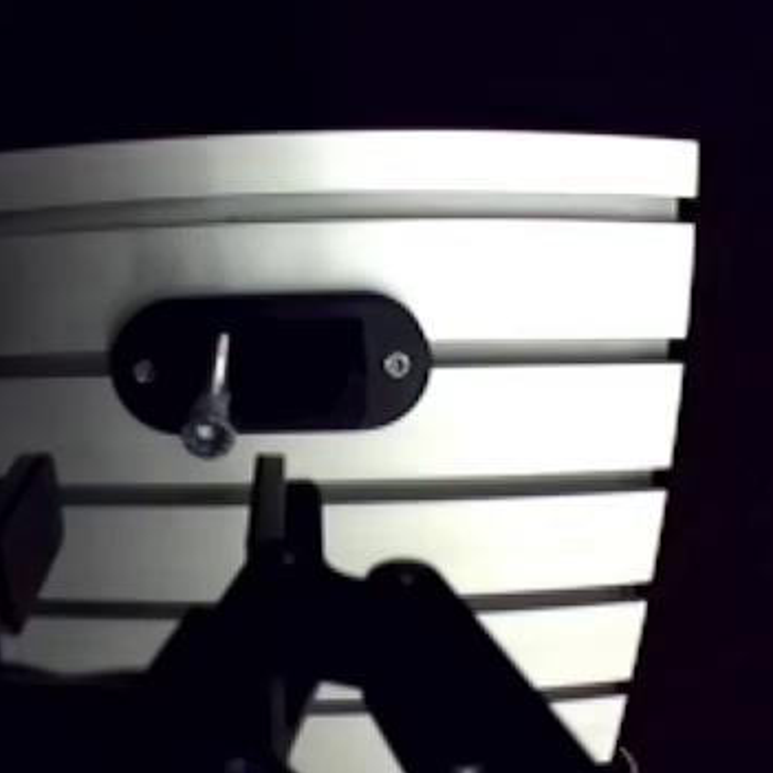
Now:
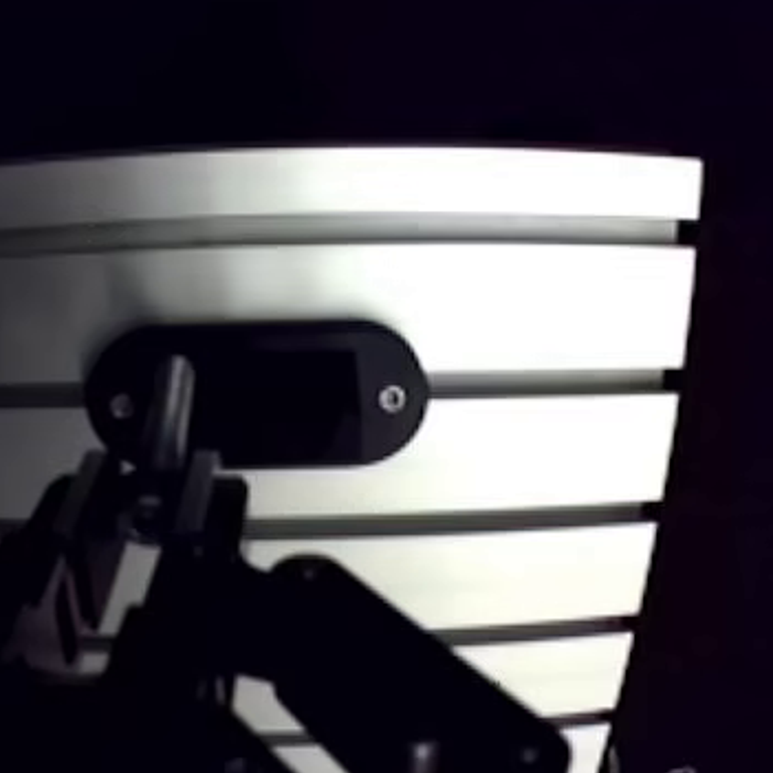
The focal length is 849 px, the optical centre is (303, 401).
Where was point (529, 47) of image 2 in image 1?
[545, 63]
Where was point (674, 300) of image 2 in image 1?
[676, 274]
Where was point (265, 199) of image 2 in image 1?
[279, 179]
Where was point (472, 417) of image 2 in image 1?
[476, 383]
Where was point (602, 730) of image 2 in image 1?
[618, 703]
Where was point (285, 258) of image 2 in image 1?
[297, 235]
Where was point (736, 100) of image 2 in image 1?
[750, 113]
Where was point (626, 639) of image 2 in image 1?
[639, 609]
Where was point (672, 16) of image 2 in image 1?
[685, 31]
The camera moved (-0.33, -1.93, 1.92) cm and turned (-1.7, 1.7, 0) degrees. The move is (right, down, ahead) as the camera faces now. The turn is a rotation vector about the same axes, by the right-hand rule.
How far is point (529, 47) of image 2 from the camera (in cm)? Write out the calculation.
Match in image 1: (545, 63)
Lens distortion: too large to triangulate
Depth by eye ≈ 110.9 cm
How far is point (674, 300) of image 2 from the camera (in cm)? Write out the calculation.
Match in image 1: (676, 274)
Lens distortion: too large to triangulate
Depth by eye ≈ 25.4 cm
